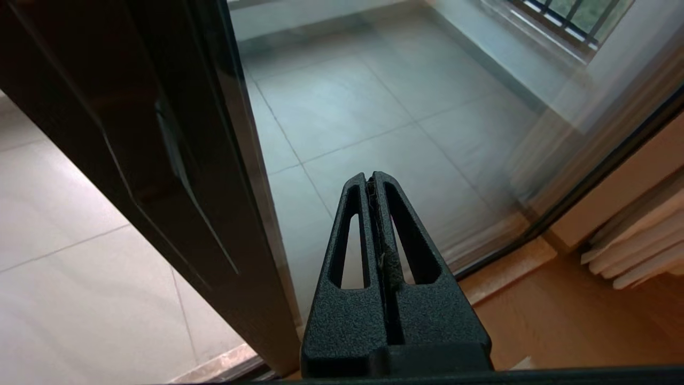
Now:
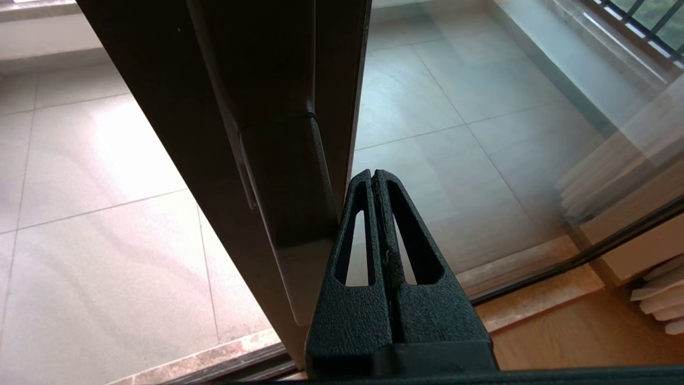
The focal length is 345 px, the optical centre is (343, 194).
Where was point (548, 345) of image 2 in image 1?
[513, 317]
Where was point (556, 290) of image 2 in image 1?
[514, 264]
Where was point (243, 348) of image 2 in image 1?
[223, 366]
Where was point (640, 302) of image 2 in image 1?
[589, 264]
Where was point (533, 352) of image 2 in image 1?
[500, 325]
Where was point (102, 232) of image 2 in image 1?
[65, 271]
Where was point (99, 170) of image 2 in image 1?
[56, 210]
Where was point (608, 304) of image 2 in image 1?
[563, 270]
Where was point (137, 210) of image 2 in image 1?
[100, 245]
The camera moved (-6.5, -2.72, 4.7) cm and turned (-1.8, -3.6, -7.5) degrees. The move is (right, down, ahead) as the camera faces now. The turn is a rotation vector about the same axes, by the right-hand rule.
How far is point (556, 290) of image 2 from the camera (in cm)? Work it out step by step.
Match in image 1: (514, 264)
Lens distortion: small
Without the rotation = (514, 264) rotated by (1.8, 3.6, 7.5) degrees = (530, 279)
Parallax in x = 530 - 556 = -26 px
Pixels from centre = 530 - 343 = 187 px
Depth = (focal length × move right - pixels from centre × move ahead) / parallax = (345 × (-6.5) - 187 × 4.7) / (-26) = (-2242.5 - 878.9) / (-26) = -3121.4 / (-26) = 120.1 cm
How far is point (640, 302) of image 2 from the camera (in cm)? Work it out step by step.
Match in image 1: (589, 264)
Lens distortion: small
Without the rotation = (589, 264) rotated by (1.8, 3.6, 7.5) degrees = (610, 290)
Parallax in x = 610 - 640 = -30 px
Pixels from centre = 610 - 343 = 267 px
Depth = (focal length × move right - pixels from centre × move ahead) / parallax = (345 × (-6.5) - 267 × 4.7) / (-30) = (-2242.5 - 1254.9) / (-30) = -3497.4 / (-30) = 116.6 cm
